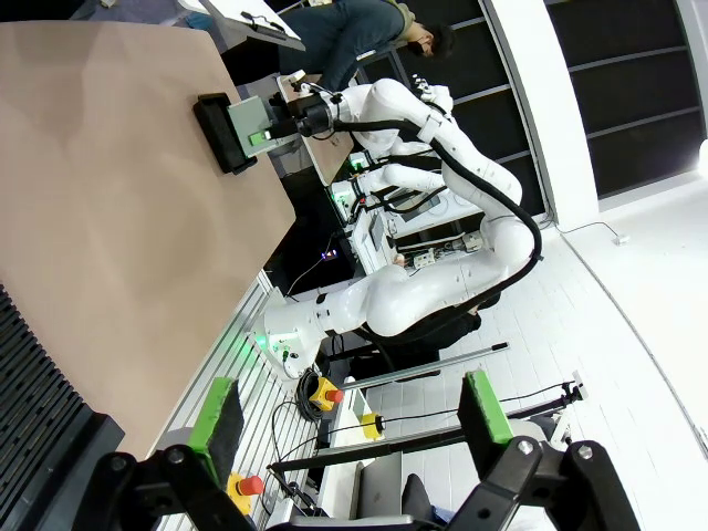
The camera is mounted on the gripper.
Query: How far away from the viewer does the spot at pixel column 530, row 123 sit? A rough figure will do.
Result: 422 centimeters
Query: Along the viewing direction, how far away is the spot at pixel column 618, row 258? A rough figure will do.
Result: 365 centimeters
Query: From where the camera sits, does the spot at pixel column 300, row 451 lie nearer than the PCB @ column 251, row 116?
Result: No
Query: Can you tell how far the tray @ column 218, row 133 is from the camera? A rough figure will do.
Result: 77 centimeters
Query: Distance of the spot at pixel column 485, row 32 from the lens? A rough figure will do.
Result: 380 centimeters
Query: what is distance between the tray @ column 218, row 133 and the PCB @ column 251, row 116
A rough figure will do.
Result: 11 centimeters
